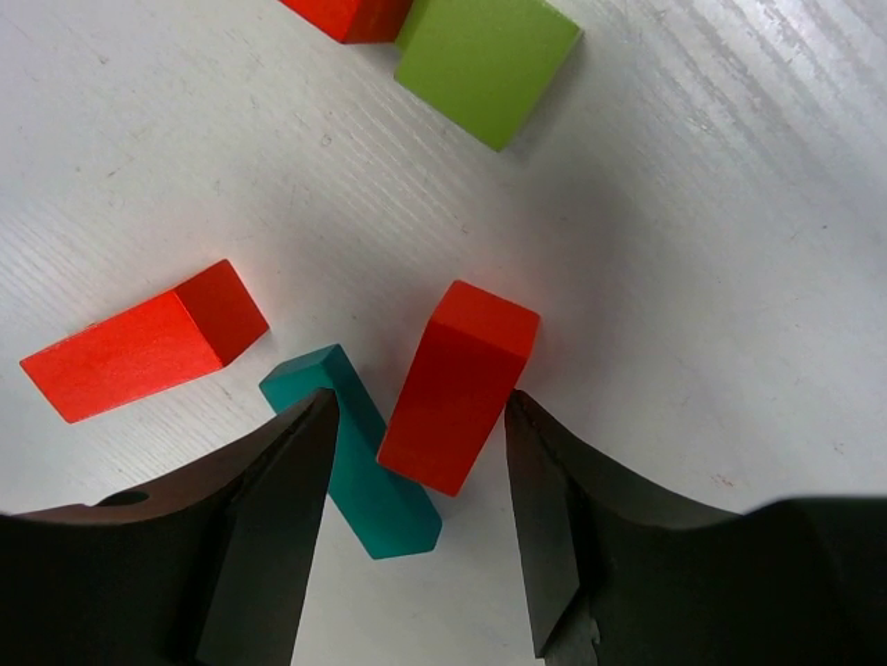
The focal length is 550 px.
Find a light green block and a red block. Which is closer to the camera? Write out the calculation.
Light green block: pixel (481, 58), depth ~ 9.6 cm
Red block: pixel (191, 329), depth ~ 14.5 cm
Depths: 9.6 < 14.5
Closer: light green block
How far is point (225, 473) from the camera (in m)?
0.087
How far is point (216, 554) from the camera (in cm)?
7.2
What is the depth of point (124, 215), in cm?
16.4
